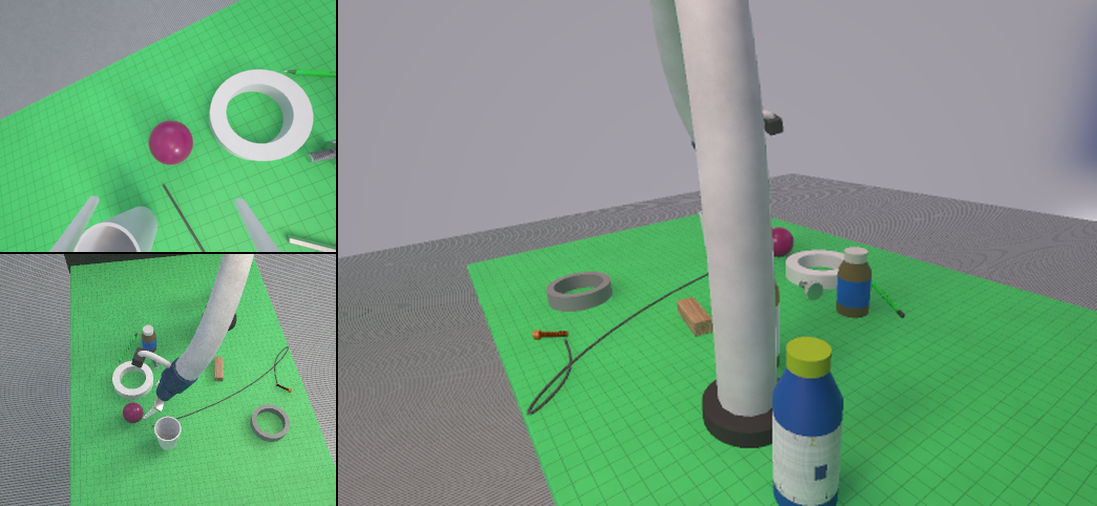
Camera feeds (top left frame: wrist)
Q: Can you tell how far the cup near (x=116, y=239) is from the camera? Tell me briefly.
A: 19.4 centimetres.
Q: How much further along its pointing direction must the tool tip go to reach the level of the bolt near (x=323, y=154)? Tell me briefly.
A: 6.5 centimetres.
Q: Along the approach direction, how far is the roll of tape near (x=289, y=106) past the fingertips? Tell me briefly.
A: Approx. 9.9 centimetres.
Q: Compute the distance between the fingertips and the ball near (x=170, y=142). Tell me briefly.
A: 6.7 centimetres away.
